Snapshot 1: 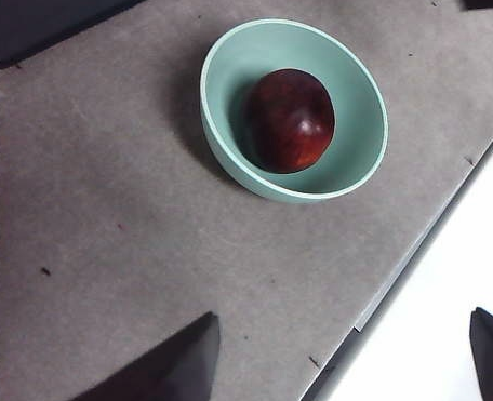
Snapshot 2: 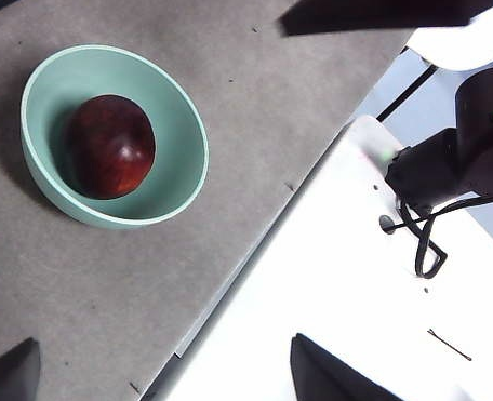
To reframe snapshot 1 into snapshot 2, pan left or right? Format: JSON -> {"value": "right"}
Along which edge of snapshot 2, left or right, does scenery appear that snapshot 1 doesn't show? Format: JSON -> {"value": "right"}
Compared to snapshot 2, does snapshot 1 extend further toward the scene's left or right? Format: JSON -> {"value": "left"}
